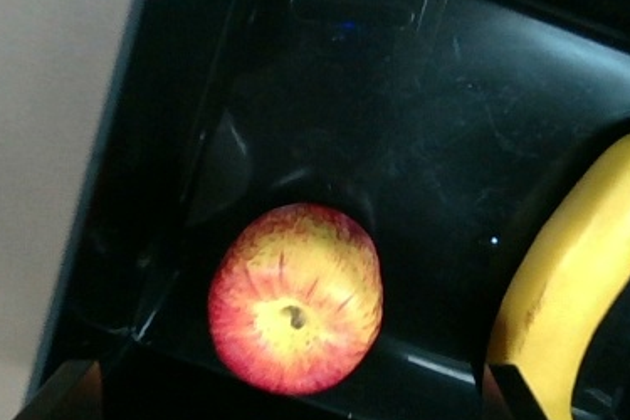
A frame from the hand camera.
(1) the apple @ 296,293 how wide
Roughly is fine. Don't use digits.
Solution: Sixty-eight millimetres.
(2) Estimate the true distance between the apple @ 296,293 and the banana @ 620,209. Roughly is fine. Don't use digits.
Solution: One hundred thirty-five millimetres.
